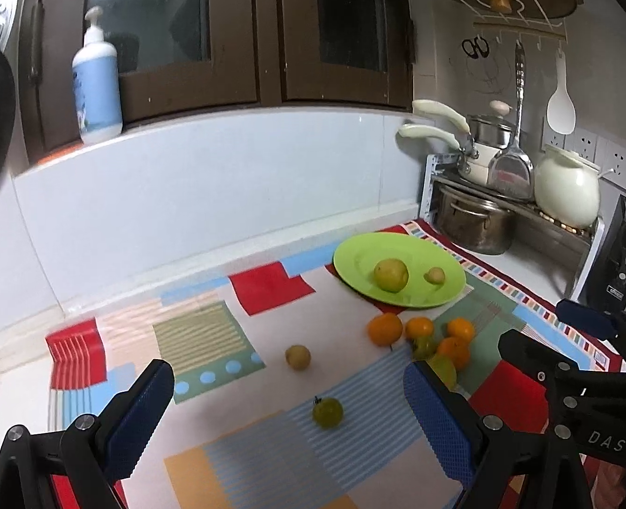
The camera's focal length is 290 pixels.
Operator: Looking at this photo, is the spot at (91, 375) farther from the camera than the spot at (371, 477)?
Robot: Yes
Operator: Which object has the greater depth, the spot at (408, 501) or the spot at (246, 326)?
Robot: The spot at (246, 326) lies farther out.
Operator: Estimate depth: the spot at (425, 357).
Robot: Roughly 0.289 m.
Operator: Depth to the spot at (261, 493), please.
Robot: It's about 0.168 m away.
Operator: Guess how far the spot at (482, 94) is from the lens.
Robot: Roughly 0.509 m.
